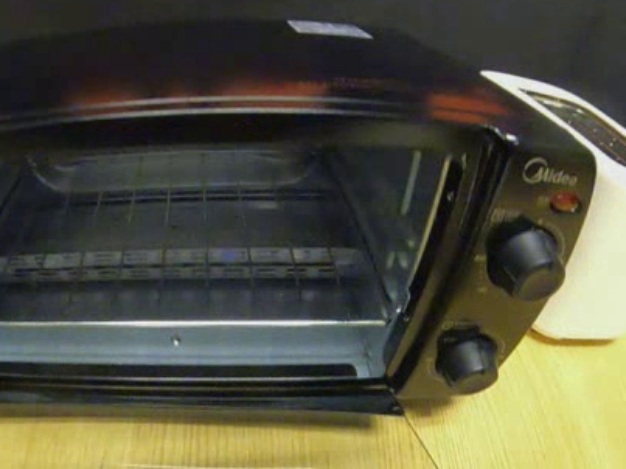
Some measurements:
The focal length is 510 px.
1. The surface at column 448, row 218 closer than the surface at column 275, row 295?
yes
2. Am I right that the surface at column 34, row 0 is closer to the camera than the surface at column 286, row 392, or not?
no
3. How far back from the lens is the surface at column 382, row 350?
9.9 inches
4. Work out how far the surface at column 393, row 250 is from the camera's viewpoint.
9.7 inches
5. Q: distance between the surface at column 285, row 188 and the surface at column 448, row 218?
7.8 inches
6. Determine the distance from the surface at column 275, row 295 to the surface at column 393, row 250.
3.4 inches
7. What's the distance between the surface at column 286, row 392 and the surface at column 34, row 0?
23.0 inches
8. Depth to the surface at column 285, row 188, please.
14.9 inches
